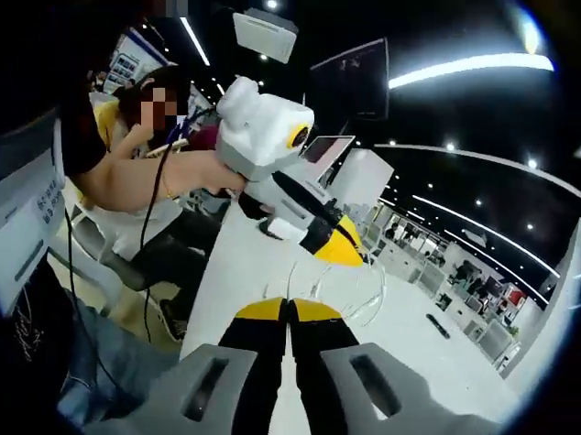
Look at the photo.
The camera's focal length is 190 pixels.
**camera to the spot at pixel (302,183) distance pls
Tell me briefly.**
Around 0.196 m.

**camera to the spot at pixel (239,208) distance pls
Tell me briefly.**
Around 0.604 m.

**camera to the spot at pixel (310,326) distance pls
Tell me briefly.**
Around 0.078 m.

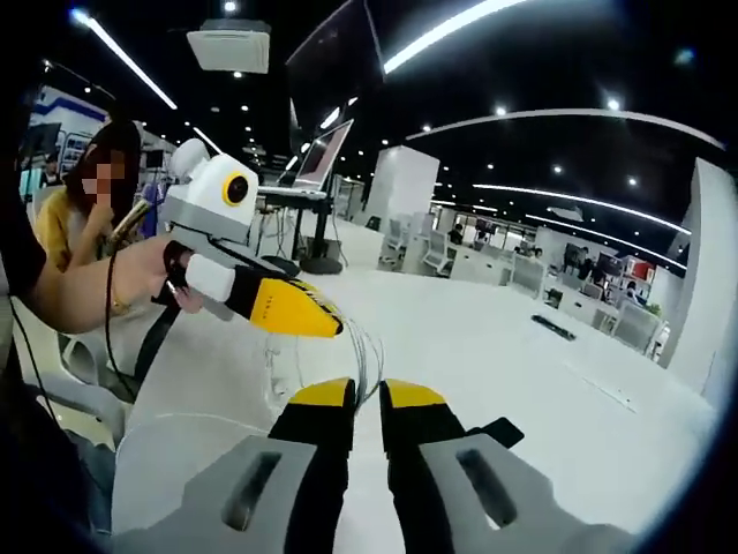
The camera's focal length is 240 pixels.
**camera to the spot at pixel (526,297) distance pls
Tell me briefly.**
Around 0.880 m.

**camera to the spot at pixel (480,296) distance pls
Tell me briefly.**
Around 0.699 m.

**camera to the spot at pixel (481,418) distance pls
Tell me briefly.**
Around 0.190 m.

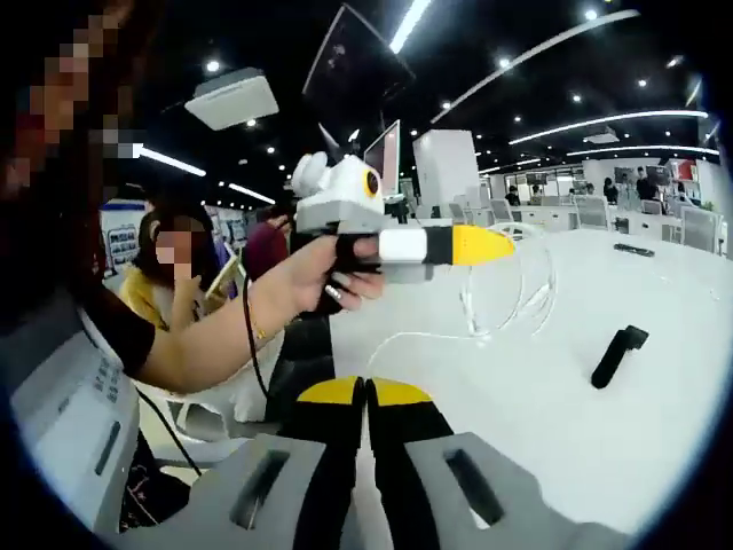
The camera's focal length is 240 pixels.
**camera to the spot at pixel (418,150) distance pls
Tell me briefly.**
Around 4.937 m.

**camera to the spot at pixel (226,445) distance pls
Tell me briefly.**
Around 0.300 m.

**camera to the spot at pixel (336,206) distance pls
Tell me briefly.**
Around 0.189 m.

